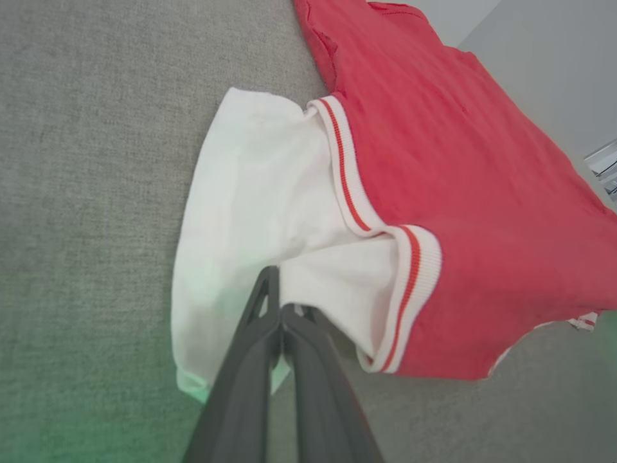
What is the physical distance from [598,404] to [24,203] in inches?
12.96

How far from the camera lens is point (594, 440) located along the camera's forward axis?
0.198 meters

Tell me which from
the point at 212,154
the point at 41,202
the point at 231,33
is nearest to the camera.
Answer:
the point at 41,202

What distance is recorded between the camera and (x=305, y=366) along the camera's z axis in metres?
0.068

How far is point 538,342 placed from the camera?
0.203 meters

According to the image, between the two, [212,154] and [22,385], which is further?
[212,154]

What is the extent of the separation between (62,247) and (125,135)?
48 millimetres

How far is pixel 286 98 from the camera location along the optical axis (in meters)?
0.168

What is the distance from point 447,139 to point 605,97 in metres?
1.146

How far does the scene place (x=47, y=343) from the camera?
0.274 feet

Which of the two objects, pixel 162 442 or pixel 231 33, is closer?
pixel 162 442

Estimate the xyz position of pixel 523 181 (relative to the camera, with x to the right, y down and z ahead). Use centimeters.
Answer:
(17.1, -4.0, 26.2)

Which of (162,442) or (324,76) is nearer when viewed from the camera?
(162,442)

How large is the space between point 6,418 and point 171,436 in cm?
4.3

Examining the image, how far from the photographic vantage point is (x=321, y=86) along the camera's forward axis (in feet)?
0.621

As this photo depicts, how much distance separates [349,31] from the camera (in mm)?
211

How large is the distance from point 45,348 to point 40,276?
2.1 cm

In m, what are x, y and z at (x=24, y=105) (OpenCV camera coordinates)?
(-0.101, -0.045, 0.101)

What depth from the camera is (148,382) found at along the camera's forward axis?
0.093 meters

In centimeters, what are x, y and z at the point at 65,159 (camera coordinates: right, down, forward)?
(-8.4, -2.5, 10.1)

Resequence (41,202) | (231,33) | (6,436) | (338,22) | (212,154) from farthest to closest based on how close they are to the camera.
(338,22) → (231,33) → (212,154) → (41,202) → (6,436)

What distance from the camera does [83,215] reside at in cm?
9.8

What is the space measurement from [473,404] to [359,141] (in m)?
0.141
